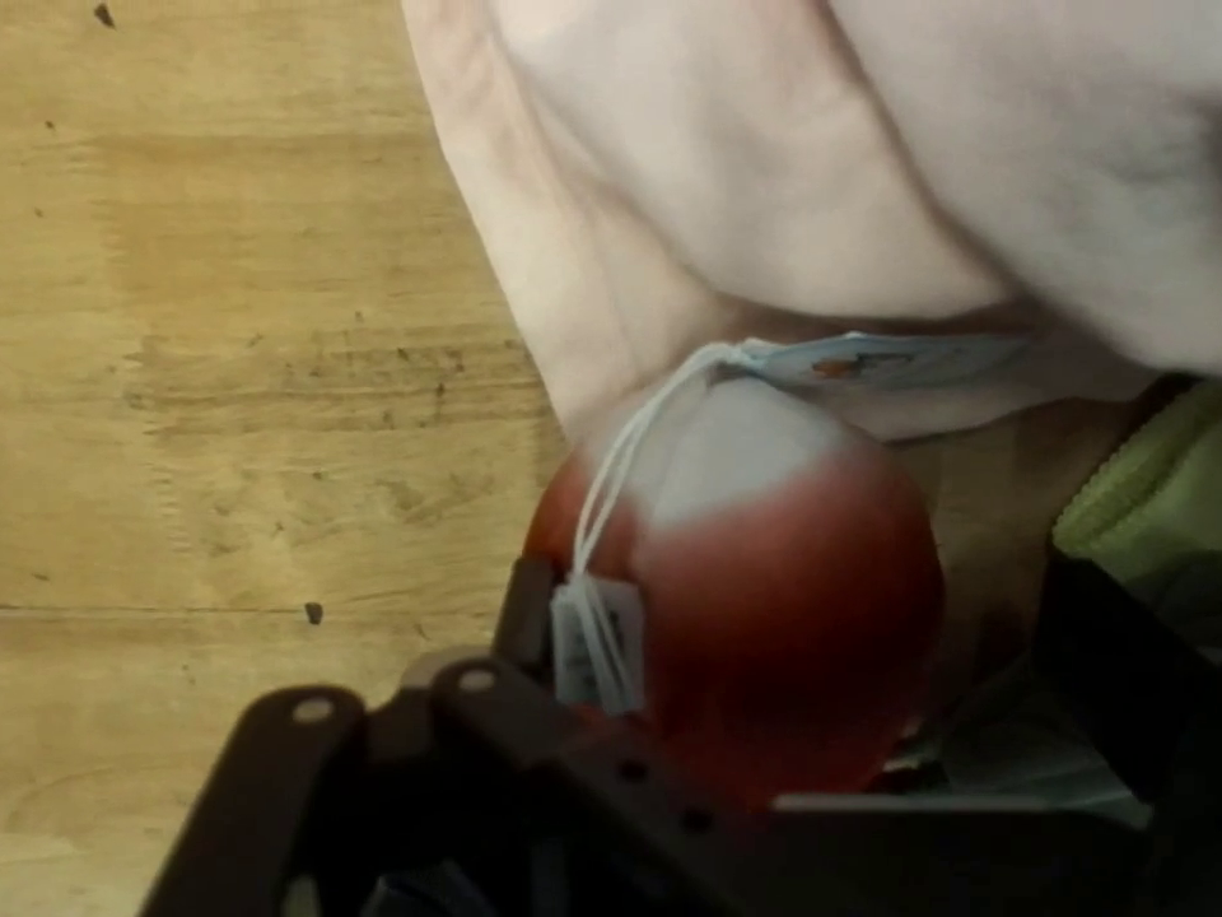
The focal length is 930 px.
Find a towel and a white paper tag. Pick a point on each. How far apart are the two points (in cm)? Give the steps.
Towel: at (1118, 180), depth: about 11.3 cm
White paper tag: at (875, 361), depth: about 17.2 cm
Offset in the image plane: about 2.0 cm
Depth offset = 17.2 - 11.3 = 5.9 cm
Distance = sqrt(offset in the image plane^2 + depth offset^2) = sqrt(2.0^2 + 5.9^2) = 6.2 cm
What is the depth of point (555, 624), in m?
0.135
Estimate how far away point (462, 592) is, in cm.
23.6
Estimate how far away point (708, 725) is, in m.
0.154
